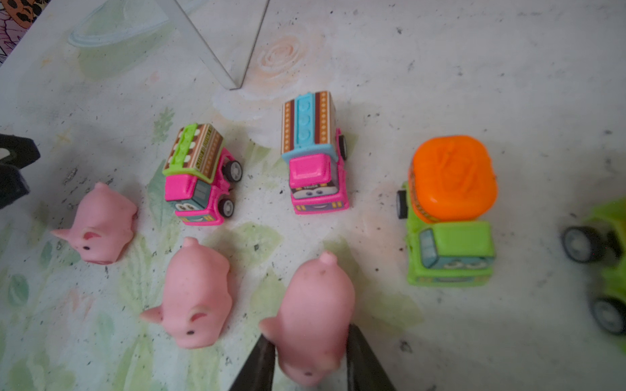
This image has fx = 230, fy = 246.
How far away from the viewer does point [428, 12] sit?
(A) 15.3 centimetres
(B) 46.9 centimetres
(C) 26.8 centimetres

A

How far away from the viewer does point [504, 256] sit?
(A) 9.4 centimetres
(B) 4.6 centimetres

A

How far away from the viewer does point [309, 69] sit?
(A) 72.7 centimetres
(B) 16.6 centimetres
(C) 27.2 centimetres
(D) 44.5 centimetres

B

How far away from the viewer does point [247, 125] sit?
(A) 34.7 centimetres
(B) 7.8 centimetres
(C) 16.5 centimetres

C

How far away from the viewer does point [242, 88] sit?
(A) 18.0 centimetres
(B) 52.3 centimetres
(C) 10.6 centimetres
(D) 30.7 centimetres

A

